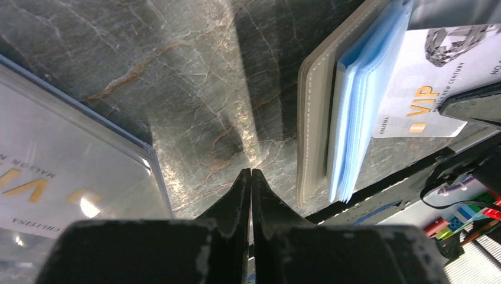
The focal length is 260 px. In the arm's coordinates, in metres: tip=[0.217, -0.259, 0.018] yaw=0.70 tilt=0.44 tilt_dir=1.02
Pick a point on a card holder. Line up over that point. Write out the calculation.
Card holder: pixel (317, 74)
Where the gripper would land: (243, 161)
Offset right in the image: about 0.017 m
Offset up in the image: about 0.070 m
Image right, in the arm's axes = (cos(yaw), sin(yaw)) = (cos(0.70), sin(0.70)) = (0.765, 0.644)
Image up, in the arm's axes = (-sin(yaw), cos(yaw)) = (-0.644, 0.765)
Move = offset right * image right + offset up * image up = 0.017 * (0.765, 0.644) + 0.070 * (-0.644, 0.765) = (-0.032, 0.064) m
New position = tip + move = (0.217, -0.259) + (-0.032, 0.064) = (0.185, -0.195) m
Distance to move = sqrt((-0.032)^2 + 0.064^2) = 0.072 m
Lined up before moving (within 0.02 m)? 0.072 >= 0.02, so no
